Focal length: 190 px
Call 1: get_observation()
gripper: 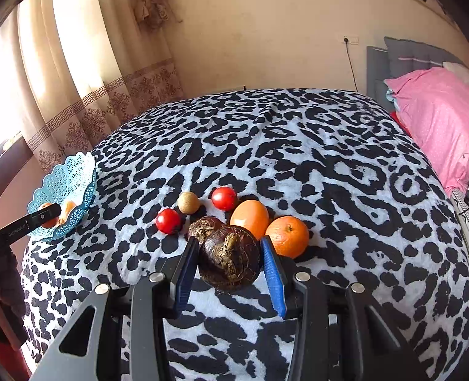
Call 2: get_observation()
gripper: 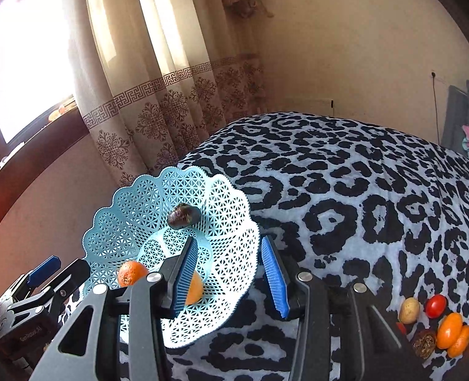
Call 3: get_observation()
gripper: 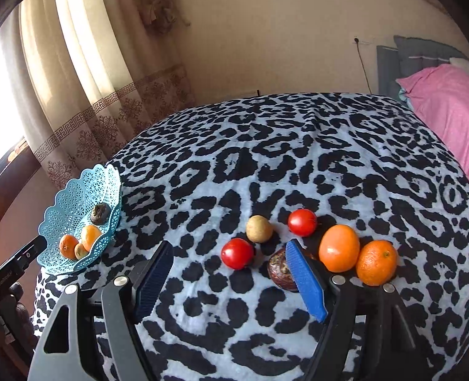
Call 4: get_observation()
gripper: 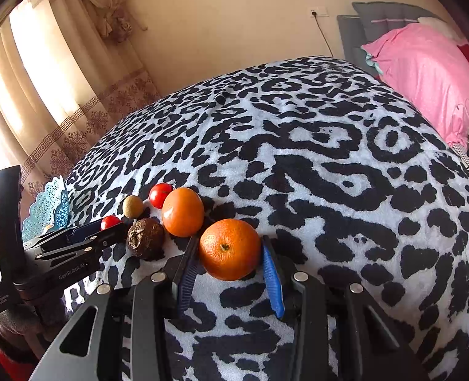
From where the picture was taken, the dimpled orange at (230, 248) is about 10.1cm away.
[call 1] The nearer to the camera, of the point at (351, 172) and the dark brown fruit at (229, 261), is the dark brown fruit at (229, 261).
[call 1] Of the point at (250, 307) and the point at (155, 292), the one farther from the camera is the point at (250, 307).
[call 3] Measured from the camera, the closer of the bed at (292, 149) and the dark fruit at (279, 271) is the dark fruit.
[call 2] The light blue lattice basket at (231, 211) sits 21.3cm from the camera.
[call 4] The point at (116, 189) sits 25.2cm from the camera.
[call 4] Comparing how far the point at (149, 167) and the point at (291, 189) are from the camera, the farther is the point at (149, 167).
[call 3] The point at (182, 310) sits 14.9cm from the camera.
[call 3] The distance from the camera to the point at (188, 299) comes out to 15.7cm.
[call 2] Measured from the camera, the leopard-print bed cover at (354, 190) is 22.7cm away.
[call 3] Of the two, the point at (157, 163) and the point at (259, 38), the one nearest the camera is the point at (157, 163).
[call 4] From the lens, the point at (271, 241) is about 12.9cm away.
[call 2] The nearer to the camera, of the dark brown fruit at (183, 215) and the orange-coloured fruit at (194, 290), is the orange-coloured fruit.
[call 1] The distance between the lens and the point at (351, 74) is 114.3cm.
